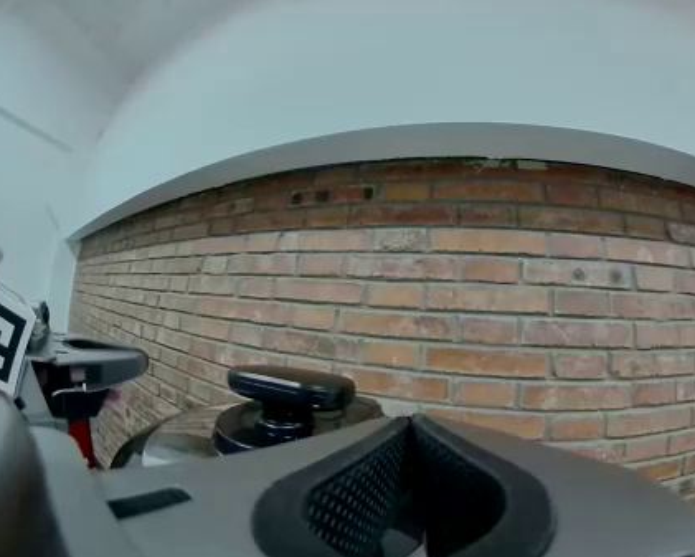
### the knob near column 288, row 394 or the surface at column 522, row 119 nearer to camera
The knob near column 288, row 394.

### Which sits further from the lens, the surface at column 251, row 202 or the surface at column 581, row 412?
The surface at column 251, row 202.

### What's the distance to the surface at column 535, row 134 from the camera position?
12.5 inches.

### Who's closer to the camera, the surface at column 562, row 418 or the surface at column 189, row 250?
The surface at column 562, row 418.

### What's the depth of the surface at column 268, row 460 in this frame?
2.7 inches.

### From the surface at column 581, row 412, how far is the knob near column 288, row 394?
19.0 inches.

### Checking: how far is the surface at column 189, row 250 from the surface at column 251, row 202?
11.1 inches.

